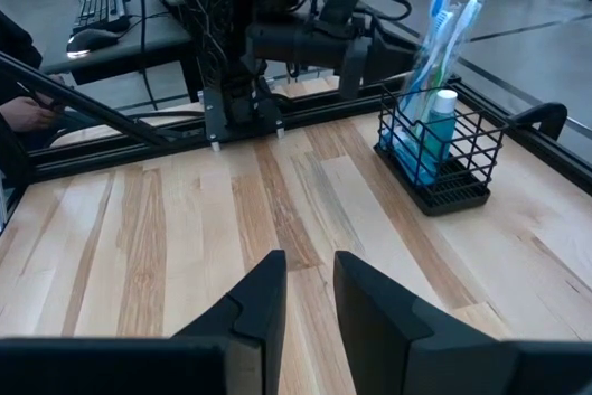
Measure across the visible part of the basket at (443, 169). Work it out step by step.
Physical size ≈ 15.1 cm
Edges: (376, 144), (491, 172)
Size in pixels = √((491 - 376)² + (172 - 144)²) = 118 px
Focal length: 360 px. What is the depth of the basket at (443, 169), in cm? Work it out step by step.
Depth = focal length × physical size / size in pixels = 360 × 15.1 / 118 = 46.1 cm
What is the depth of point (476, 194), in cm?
41.9
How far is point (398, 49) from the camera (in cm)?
40.4
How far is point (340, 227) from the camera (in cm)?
42.4
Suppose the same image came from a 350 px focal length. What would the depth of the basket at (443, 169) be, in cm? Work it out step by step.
Depth = focal length × physical size / size in pixels = 350 × 15.1 / 118 = 44.8 cm
